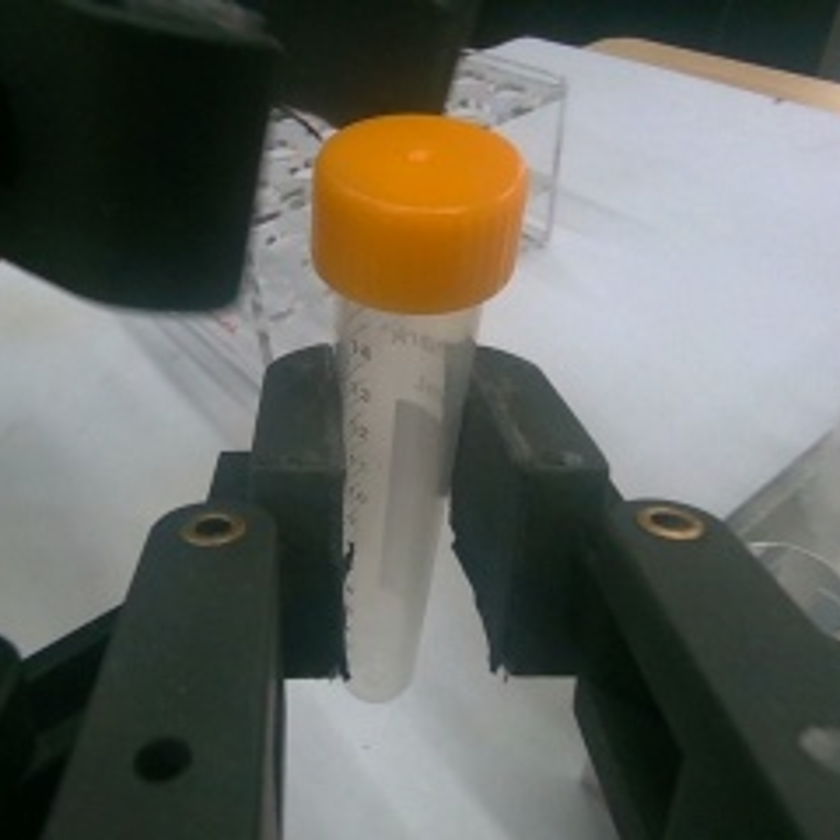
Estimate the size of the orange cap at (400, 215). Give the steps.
Actual size: about 1.7 cm
Opposite edges: (316, 215), (519, 215)
Size in pixels = 519 - 316 = 203 px
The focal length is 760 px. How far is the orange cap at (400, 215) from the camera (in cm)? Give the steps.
Distance = focal length * actual size / size in pixels = 760 * 1.7 / 203 = 6.4 cm
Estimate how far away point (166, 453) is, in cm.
26.3
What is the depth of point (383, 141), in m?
0.067
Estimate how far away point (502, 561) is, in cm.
8.1
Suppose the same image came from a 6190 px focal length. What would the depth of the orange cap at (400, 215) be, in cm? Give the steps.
Distance = focal length * actual size / size in pixels = 6190 * 1.7 / 203 = 51.8 cm
